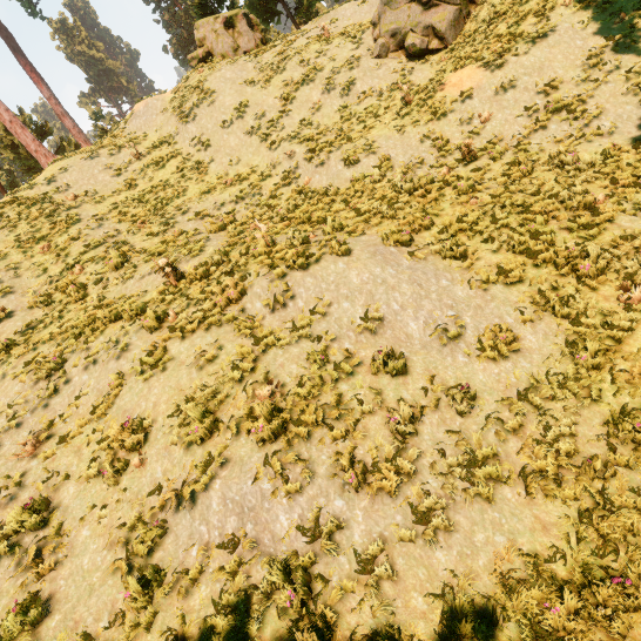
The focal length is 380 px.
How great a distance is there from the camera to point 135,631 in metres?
4.96

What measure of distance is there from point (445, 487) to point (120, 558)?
485 centimetres

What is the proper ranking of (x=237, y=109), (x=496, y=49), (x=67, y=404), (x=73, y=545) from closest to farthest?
(x=73, y=545), (x=67, y=404), (x=496, y=49), (x=237, y=109)

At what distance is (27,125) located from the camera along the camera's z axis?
4174cm

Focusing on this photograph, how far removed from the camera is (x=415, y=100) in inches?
546

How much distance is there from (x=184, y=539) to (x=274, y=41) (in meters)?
23.7

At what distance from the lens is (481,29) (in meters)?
14.0

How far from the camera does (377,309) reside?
24.9 feet

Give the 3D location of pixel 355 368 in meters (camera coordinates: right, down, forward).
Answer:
(0.66, 0.87, 6.94)

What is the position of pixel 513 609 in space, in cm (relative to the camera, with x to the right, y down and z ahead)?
(226, 336, 435)

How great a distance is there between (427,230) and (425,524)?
670cm

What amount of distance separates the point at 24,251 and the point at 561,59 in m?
19.5

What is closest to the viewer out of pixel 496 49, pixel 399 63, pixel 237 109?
pixel 496 49

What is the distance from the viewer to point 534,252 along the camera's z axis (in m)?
7.88

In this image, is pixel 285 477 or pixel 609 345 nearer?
pixel 285 477

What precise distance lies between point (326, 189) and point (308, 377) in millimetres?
8149

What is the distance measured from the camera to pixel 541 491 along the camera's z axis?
5.20 m

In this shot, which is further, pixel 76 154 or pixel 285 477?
pixel 76 154

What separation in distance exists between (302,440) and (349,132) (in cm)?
1258

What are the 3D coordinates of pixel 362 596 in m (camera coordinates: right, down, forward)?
(0.53, 3.44, 4.74)

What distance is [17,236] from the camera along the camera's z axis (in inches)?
570

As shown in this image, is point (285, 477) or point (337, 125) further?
point (337, 125)

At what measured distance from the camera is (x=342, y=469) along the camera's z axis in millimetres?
5742
